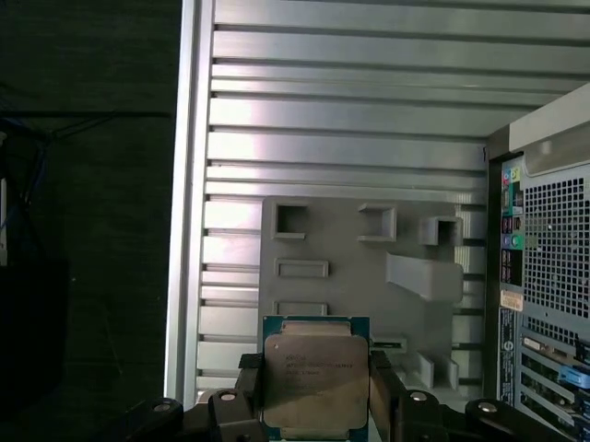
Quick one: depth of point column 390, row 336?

approximately 0.396 metres

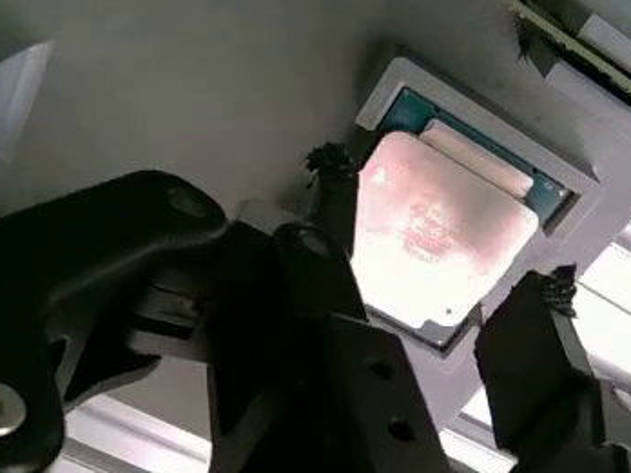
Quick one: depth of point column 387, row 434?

approximately 0.076 metres

